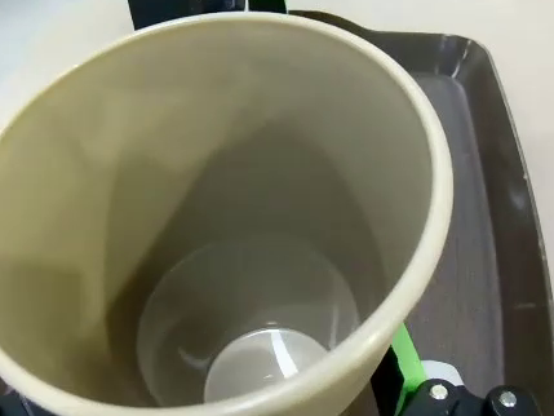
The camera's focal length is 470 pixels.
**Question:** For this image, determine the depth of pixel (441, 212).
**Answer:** approximately 7.1 centimeters

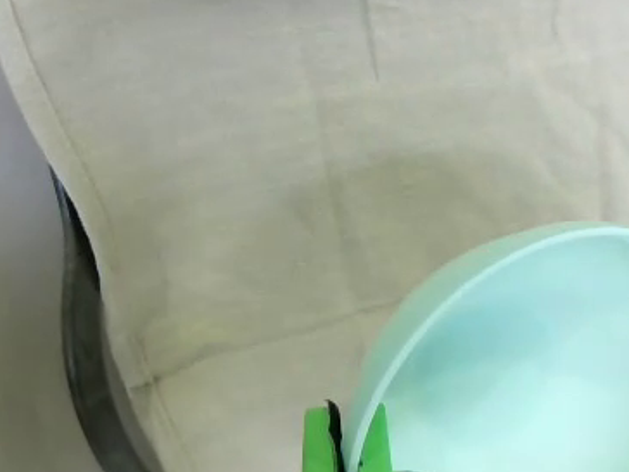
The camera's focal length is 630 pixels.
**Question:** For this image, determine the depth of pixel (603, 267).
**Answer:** approximately 14.7 centimeters

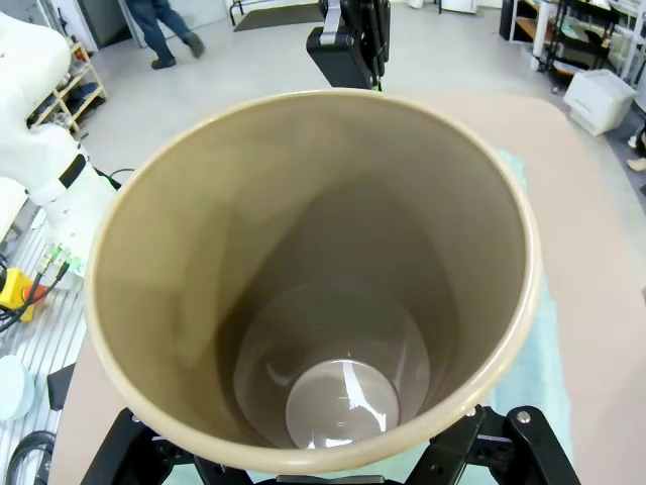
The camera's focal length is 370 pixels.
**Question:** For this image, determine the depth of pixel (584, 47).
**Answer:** approximately 159.2 centimeters

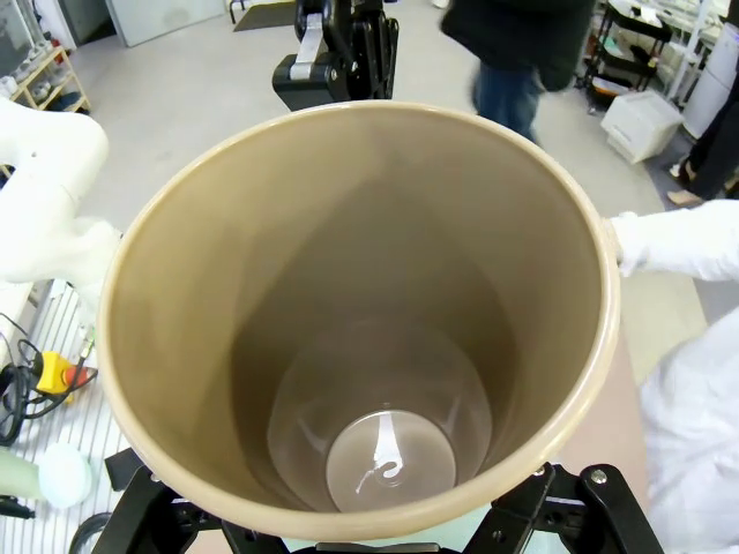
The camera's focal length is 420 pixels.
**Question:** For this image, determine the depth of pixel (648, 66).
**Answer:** approximately 178.8 centimeters

